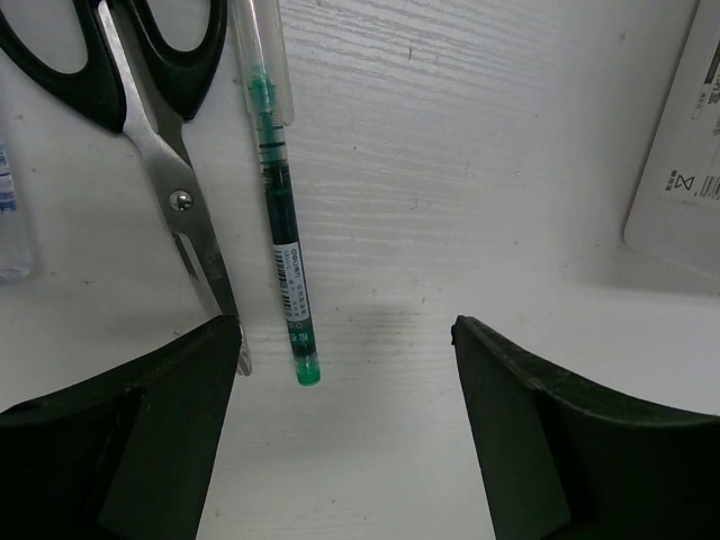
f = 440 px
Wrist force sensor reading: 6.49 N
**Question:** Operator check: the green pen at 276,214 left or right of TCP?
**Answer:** left

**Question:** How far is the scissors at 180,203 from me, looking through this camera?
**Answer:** 5.7 inches

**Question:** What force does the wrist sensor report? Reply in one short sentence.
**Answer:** The wrist sensor reports a force of 6.49 N.

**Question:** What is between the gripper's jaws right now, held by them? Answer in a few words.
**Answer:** Nothing, the jaws are open

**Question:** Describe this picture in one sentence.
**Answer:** A gripper's two dark jaws are seen over a white surface with a pair of black-handled scissors, a green pen and parts of other items at the edges.

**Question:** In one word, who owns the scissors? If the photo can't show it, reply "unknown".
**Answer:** Unknown

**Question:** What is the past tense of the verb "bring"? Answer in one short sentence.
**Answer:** The past tense of "bring" is "brought".

